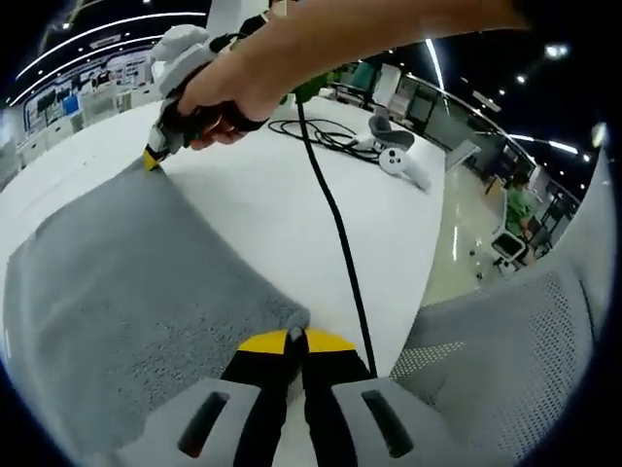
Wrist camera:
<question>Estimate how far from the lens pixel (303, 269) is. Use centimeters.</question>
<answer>19.5 centimeters</answer>
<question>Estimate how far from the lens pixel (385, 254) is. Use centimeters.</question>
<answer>23.5 centimeters</answer>
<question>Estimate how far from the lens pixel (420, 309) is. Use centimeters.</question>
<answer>19.1 centimeters</answer>
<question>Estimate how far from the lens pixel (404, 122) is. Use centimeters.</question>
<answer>495.5 centimeters</answer>
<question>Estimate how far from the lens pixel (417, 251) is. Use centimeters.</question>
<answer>25.5 centimeters</answer>
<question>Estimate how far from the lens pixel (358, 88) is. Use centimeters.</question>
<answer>131.6 centimeters</answer>
